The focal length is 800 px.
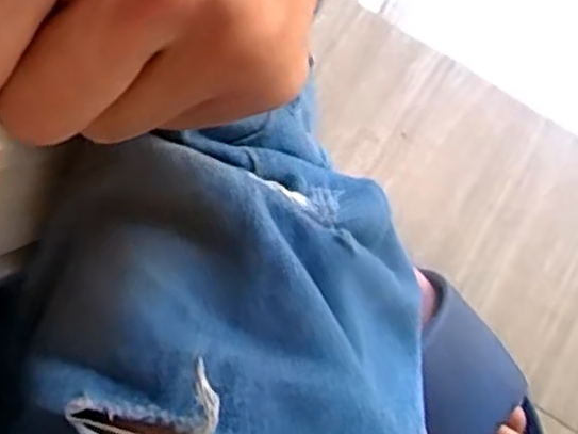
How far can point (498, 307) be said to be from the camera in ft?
2.098

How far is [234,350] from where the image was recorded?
8.93 inches

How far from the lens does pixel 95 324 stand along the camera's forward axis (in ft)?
0.786

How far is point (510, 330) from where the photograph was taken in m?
0.634

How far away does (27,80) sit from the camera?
0.162 metres

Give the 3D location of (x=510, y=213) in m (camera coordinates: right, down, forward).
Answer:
(0.170, -0.006, 0.640)

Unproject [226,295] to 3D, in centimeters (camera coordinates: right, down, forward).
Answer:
(-1.9, 2.1, 23.3)

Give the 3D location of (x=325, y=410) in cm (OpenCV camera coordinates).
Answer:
(0.9, 5.0, 22.3)

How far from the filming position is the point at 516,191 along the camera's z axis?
0.640m

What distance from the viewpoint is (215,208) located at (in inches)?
9.15

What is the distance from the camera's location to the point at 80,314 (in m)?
0.245

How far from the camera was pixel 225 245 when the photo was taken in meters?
0.233

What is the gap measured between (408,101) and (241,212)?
1.517ft
